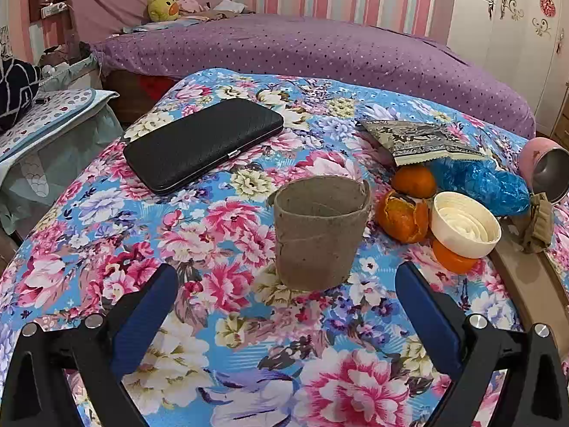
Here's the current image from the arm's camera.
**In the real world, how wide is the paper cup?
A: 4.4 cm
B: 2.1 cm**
A

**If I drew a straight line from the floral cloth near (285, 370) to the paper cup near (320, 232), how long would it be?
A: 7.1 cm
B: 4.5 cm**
A

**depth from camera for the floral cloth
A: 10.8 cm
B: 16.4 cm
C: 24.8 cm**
A

